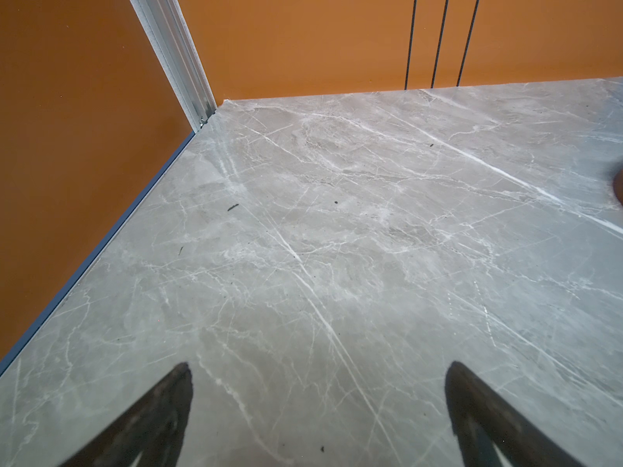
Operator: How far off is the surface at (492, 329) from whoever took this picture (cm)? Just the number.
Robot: 15.5
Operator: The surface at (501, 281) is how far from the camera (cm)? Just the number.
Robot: 17.2
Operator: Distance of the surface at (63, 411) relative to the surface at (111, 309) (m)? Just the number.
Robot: 0.063
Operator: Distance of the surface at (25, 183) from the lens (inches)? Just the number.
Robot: 10.0
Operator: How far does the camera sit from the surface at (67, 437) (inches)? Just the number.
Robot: 6.2
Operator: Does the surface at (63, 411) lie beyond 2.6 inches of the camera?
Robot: Yes
